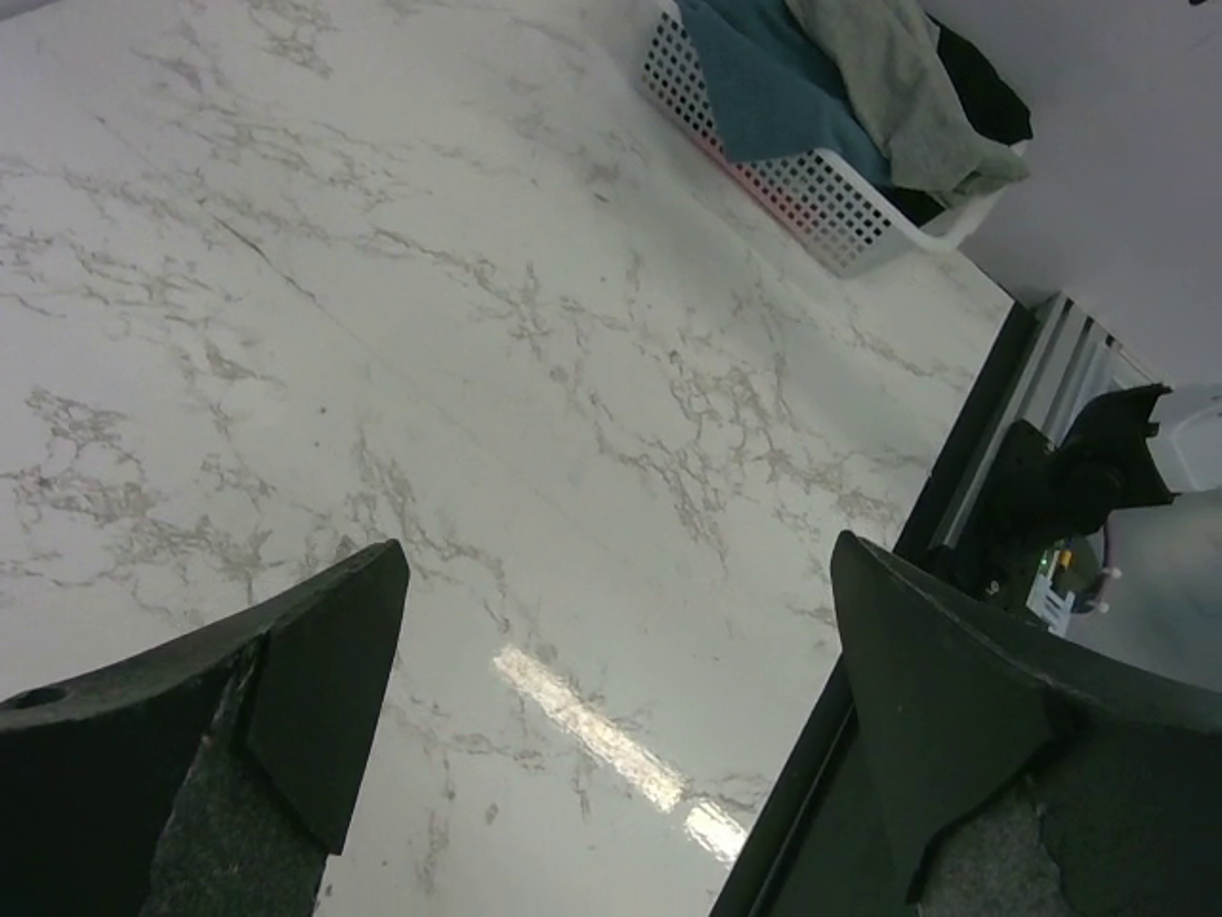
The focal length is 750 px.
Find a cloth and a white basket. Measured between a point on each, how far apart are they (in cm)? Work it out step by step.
Cloth: pixel (881, 42), depth ~ 60.4 cm
White basket: pixel (850, 228), depth ~ 61.6 cm
Gap across the image ~ 15.0 cm
Depth gap = 61.6 - 60.4 = 1.2 cm
Straight-line distance = sqrt(gap across the image**2 + depth gap**2) = sqrt(15.0**2 + 1.2**2) = 15.0 cm
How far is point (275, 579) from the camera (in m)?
0.41
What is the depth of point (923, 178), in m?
0.60
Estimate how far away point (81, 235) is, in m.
0.45
